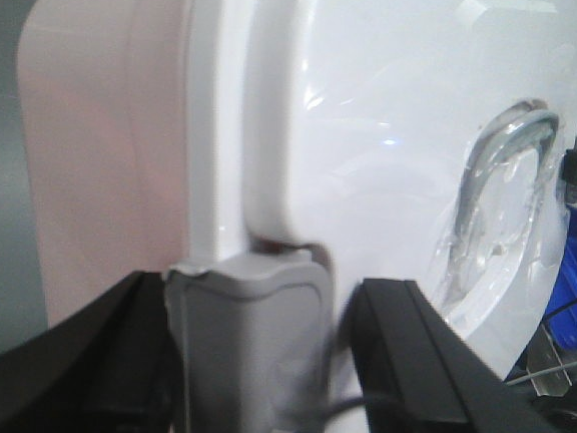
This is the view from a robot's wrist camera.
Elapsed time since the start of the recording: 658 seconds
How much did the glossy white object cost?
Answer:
The photo doesn't show a price, so I can't tell.
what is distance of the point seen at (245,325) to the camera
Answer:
Its depth is about 8.5cm.
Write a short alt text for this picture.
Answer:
A close-up of a shiny white rounded object with dark, blurry gripper parts in front of it.
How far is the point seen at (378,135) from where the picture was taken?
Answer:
I'd estimate 11.4cm.
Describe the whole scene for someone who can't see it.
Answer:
A smooth, glossy white object with rounded edges fills most of the view, with a grey loop-like shape towards its right side. Dark, out-of-focus gripper parts reach in from the bottom. A plain grey surface shows on the left, and a bit of bright blue shows at the right edge.
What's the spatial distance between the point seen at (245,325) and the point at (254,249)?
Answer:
1.6cm
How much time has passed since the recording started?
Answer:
658 seconds
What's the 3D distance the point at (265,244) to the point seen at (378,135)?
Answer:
I get 3.9cm.
